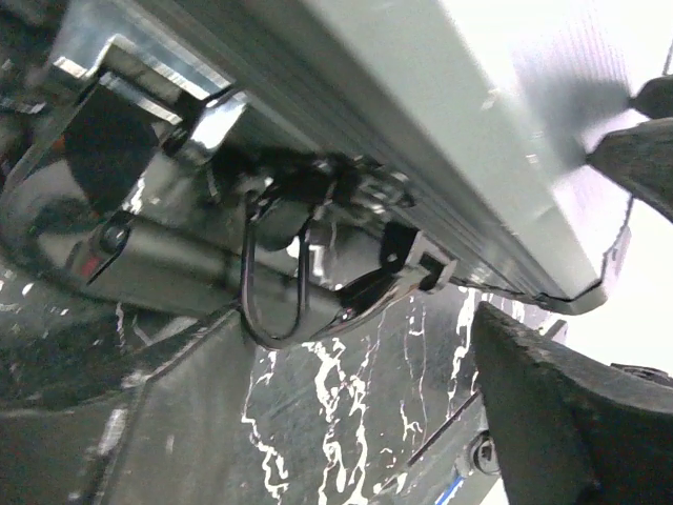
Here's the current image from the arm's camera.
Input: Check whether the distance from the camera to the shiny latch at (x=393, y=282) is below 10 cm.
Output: no
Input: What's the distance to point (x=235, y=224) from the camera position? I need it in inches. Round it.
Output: about 7 in
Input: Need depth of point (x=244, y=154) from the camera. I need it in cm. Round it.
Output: about 15 cm
